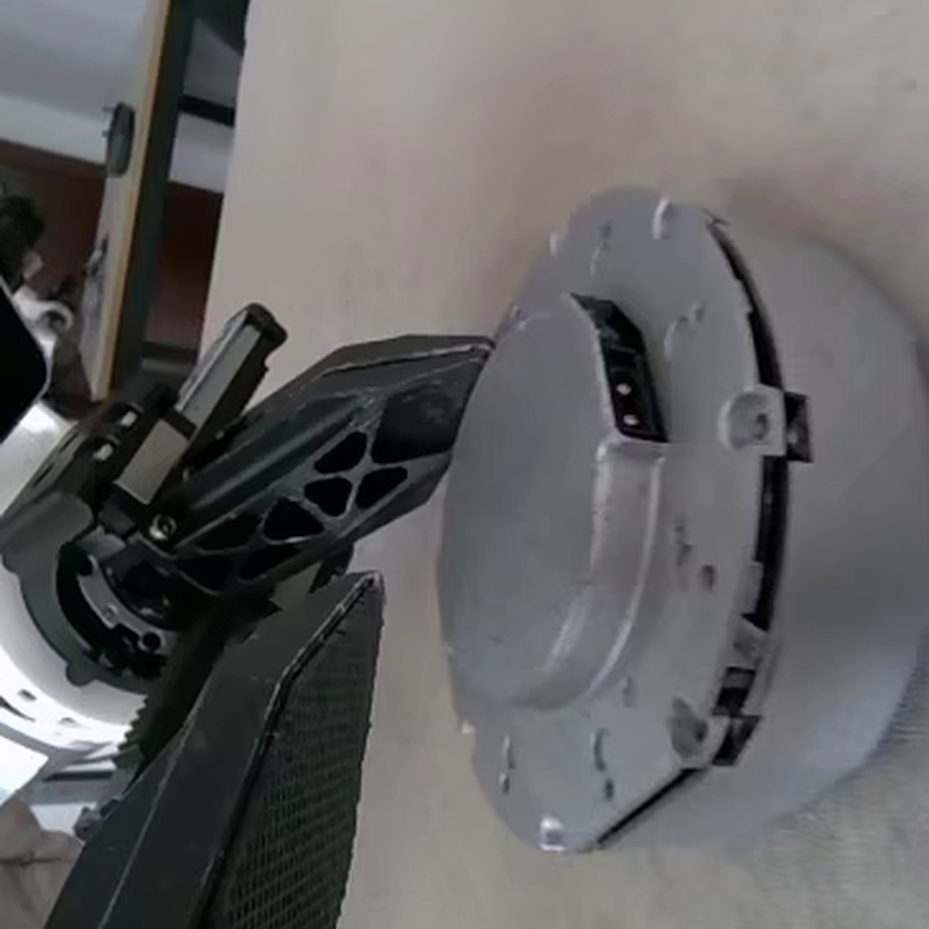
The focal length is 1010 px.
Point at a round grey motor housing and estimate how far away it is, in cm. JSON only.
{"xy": [696, 500], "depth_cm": 10.4}
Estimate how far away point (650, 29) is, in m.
0.20
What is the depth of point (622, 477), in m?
0.11
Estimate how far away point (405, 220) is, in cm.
30.1
